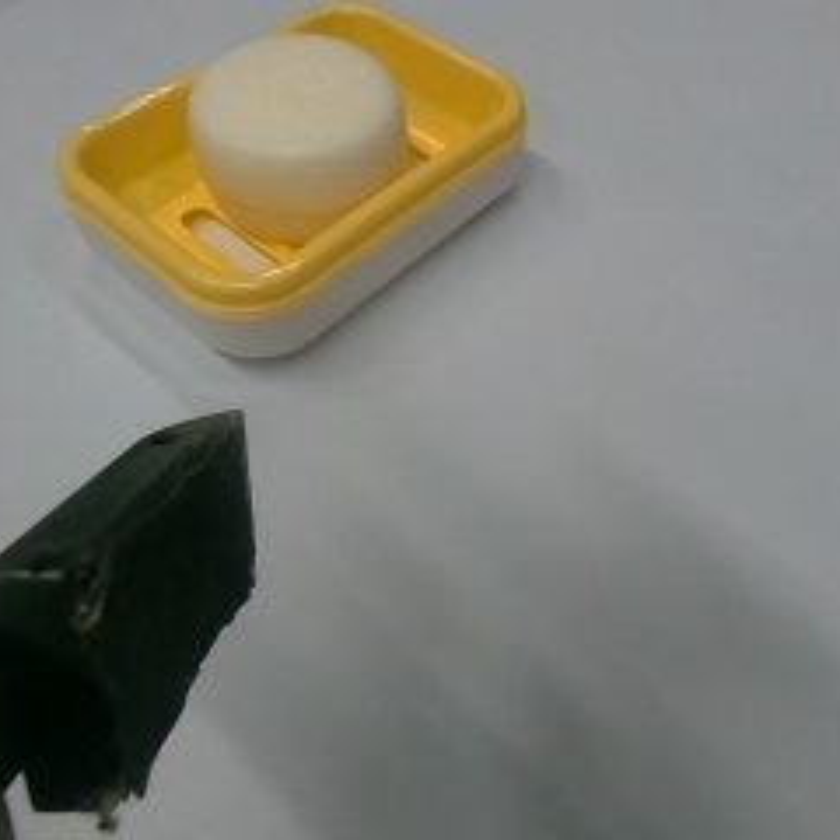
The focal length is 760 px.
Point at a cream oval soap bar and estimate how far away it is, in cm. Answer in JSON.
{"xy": [299, 134], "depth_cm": 21.2}
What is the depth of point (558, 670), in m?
0.18
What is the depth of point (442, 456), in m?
0.21
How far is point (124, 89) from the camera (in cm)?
29.3
